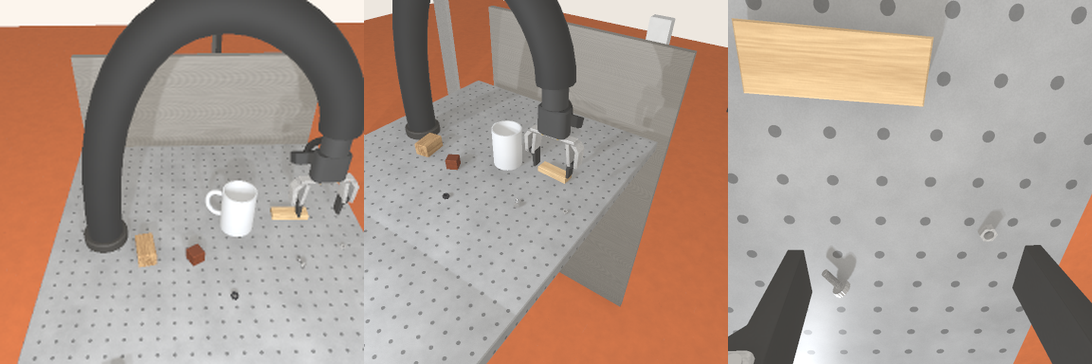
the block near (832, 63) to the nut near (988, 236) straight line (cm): 13.5
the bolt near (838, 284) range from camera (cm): 17.6
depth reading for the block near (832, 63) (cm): 10.7
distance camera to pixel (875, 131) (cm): 13.7
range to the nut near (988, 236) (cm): 17.6
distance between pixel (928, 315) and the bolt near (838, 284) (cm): 8.0
